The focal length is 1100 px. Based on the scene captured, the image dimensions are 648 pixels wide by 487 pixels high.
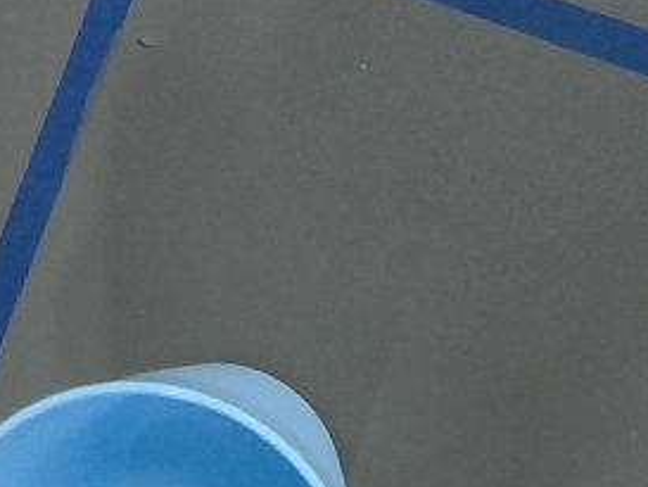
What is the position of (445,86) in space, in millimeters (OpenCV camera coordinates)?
(28, -37, 255)

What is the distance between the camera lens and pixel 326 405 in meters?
0.26

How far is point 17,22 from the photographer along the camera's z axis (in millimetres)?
262

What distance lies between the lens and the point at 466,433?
259 mm

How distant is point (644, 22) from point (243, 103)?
95 mm

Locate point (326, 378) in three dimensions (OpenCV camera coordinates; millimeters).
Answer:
(1, 32, 261)

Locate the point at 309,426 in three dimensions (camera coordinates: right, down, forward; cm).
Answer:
(-0.3, 4.0, 24.2)

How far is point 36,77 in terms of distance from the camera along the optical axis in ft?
0.86

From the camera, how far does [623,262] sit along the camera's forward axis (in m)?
0.25

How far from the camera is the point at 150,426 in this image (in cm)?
26.0

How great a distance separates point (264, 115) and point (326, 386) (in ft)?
0.21

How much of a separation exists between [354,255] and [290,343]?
0.085 ft

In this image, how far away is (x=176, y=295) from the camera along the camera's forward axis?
26.3 cm

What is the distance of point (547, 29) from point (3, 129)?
132mm

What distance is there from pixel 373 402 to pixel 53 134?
10.0 cm

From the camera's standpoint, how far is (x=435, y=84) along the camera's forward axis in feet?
0.84

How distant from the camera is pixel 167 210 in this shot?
262mm

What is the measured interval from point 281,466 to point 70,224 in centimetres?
7.6
